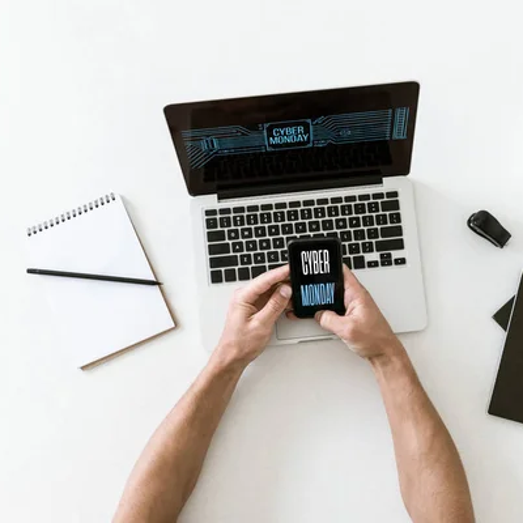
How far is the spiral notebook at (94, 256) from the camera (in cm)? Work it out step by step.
Edge pixels: (64, 211), (124, 350)
Actual size across the line of sight ≈ 26.2 cm
Apparent size = √((124 − 64)² + (350 − 211)²) = 151 px
Focal length ≈ 640 px
Distance from the camera = focal length × actual size / apparent size = 640 × 26.2 / 151 = 111.0 cm
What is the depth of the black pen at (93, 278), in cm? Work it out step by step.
Edge pixels: (26, 270), (161, 283)
Actual size across the line of sight ≈ 23.2 cm
Apparent size = √((161 − 26)² + (283 − 270)²) = 136 px
Distance from the camera = focal length × actual size / apparent size = 640 × 23.2 / 136 = 109.2 cm
